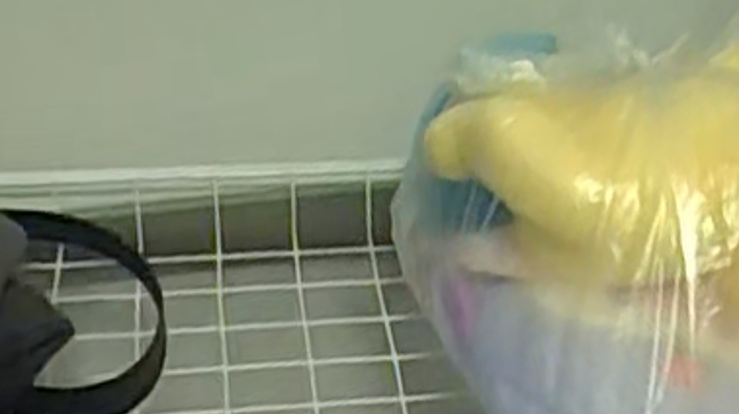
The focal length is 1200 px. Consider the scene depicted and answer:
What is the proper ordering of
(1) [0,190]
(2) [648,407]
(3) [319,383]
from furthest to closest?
(1) [0,190] > (3) [319,383] > (2) [648,407]

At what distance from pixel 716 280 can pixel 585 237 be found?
6.3cm

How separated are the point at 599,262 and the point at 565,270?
0.062 ft

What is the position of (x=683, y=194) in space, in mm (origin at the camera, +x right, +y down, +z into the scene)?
(142, -6, 537)

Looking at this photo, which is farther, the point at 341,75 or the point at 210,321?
the point at 341,75

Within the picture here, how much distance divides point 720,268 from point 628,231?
1.86 inches

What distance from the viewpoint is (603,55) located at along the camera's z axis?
603 millimetres

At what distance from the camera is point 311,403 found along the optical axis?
0.697m

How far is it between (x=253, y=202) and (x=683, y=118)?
34.8 centimetres

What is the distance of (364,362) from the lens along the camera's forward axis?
0.718 m

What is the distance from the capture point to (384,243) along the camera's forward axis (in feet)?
2.679

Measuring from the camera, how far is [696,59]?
0.601 meters

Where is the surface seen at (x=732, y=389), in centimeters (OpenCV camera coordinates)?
(16.8, 8.5, 54.5)

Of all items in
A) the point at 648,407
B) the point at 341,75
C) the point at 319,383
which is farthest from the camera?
the point at 341,75

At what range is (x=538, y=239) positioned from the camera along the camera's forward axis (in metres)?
0.567

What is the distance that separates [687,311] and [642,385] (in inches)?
1.58

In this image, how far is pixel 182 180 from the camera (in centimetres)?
81.9

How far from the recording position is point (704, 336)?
542 millimetres

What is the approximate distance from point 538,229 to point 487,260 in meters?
0.035

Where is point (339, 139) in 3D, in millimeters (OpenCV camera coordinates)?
(-24, -54, 972)

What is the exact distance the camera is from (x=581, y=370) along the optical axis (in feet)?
1.785

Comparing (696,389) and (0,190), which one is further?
(0,190)

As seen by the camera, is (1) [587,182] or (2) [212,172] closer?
(1) [587,182]
